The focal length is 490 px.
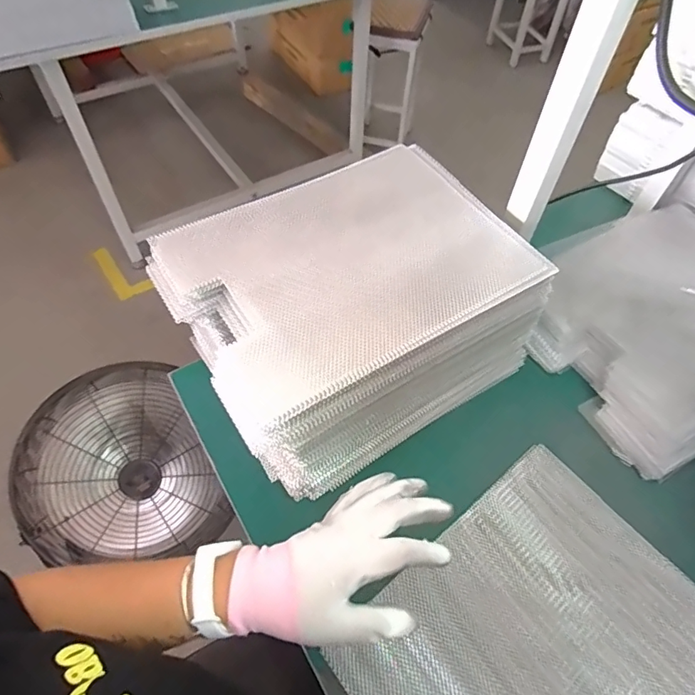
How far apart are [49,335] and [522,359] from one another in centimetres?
189.4

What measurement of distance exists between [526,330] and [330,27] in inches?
80.40

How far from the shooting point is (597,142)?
2.710ft

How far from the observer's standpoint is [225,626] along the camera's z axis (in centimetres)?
35.7

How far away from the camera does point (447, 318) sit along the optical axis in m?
0.465

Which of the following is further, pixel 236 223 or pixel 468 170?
pixel 468 170

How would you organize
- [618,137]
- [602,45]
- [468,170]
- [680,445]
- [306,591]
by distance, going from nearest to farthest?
[306,591] → [602,45] → [680,445] → [618,137] → [468,170]

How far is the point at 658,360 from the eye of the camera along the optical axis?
0.528 metres

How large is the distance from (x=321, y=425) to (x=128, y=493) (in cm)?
71.8

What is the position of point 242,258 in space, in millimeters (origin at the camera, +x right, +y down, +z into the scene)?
(-104, -88, 485)

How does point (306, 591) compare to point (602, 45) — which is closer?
point (306, 591)

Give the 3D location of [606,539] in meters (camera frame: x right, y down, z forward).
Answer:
(0.273, 0.203, 0.510)

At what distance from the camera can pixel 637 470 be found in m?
0.551

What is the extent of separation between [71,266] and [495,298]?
203.5cm

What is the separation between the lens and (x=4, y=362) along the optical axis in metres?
1.875

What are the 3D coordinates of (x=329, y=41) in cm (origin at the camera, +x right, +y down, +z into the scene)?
(-7.9, -134.1, 214.1)

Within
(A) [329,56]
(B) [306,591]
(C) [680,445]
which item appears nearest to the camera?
(B) [306,591]

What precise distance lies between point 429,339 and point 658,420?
0.947ft

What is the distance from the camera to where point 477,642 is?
464 millimetres

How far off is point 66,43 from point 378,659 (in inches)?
54.17

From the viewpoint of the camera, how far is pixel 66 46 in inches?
44.66

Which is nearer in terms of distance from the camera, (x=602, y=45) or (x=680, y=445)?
(x=602, y=45)

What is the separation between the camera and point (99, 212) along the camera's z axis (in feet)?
6.494
